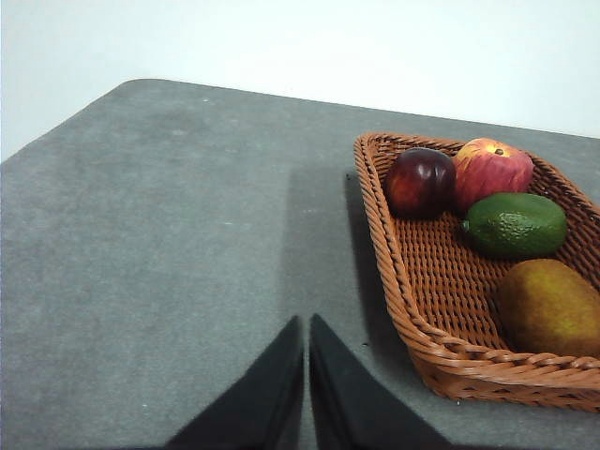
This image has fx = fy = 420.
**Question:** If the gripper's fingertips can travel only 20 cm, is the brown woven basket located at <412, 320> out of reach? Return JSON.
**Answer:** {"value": false}

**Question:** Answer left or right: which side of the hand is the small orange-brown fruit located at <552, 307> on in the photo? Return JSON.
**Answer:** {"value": "right"}

